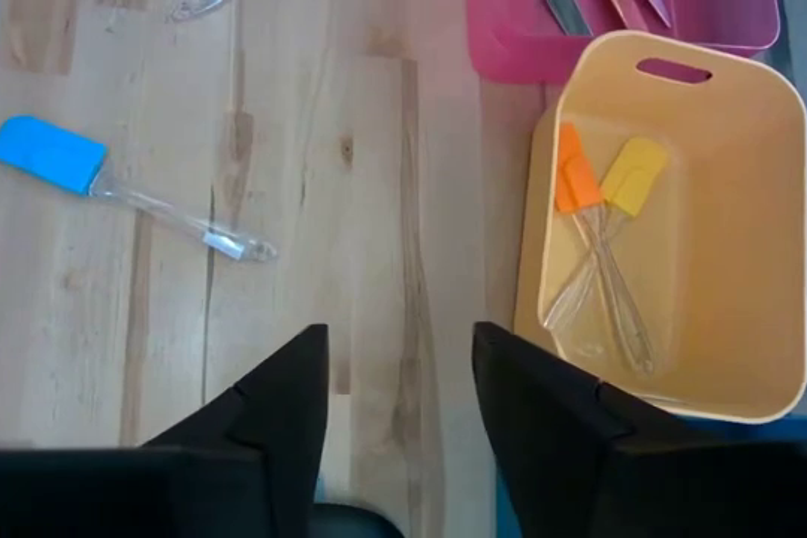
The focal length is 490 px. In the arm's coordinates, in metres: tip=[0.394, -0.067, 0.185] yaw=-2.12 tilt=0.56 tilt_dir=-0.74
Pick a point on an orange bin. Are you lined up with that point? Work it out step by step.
Orange bin: pixel (771, 224)
Going straight down, the gripper lands at: (343, 355)
Error right in the image: about 0.247 m
Error up in the image: about 0.076 m
Image right, in the arm's axes = (cos(yaw), sin(yaw)) = (cos(-2.12), sin(-2.12)) = (-0.522, -0.853)
Image up, in the arm's axes = (-sin(yaw), cos(yaw)) = (0.853, -0.522)
Move = error right * image right + error up * image up = 0.247 * (-0.522, -0.853) + 0.076 * (0.853, -0.522) = (-0.064, -0.250) m
Target = tip + move = (0.394, -0.067) + (-0.064, -0.250) = (0.330, -0.317) m
Length of the move = sqrt((-0.064)^2 + (-0.250)^2) = 0.258 m
Lined up (within 0.02 m)? 0.258 >= 0.02, so no
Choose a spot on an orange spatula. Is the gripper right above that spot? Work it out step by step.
Orange spatula: pixel (571, 189)
Going straight down, the gripper lands at: (343, 355)
Error right in the image: about 0.152 m
Error up in the image: about 0.112 m
Image right, in the arm's axes = (cos(yaw), sin(yaw)) = (cos(-2.12), sin(-2.12)) = (-0.522, -0.853)
Image up, in the arm's axes = (-sin(yaw), cos(yaw)) = (0.853, -0.522)
Move = error right * image right + error up * image up = 0.152 * (-0.522, -0.853) + 0.112 * (0.853, -0.522) = (0.016, -0.188) m
Target = tip + move = (0.394, -0.067) + (0.016, -0.188) = (0.410, -0.255) m
Length of the move = sqrt(0.016^2 + (-0.188)^2) = 0.189 m
Lined up (within 0.02 m)? 0.189 >= 0.02, so no
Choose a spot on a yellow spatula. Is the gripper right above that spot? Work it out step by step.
Yellow spatula: pixel (631, 177)
Going straight down, the gripper lands at: (343, 355)
Error right in the image: about 0.198 m
Error up in the image: about 0.122 m
Image right, in the arm's axes = (cos(yaw), sin(yaw)) = (cos(-2.12), sin(-2.12)) = (-0.522, -0.853)
Image up, in the arm's axes = (-sin(yaw), cos(yaw)) = (0.853, -0.522)
Move = error right * image right + error up * image up = 0.198 * (-0.522, -0.853) + 0.122 * (0.853, -0.522) = (0.001, -0.233) m
Target = tip + move = (0.394, -0.067) + (0.001, -0.233) = (0.395, -0.300) m
Length of the move = sqrt(0.001^2 + (-0.233)^2) = 0.233 m
Lined up (within 0.02 m)? 0.233 >= 0.02, so no
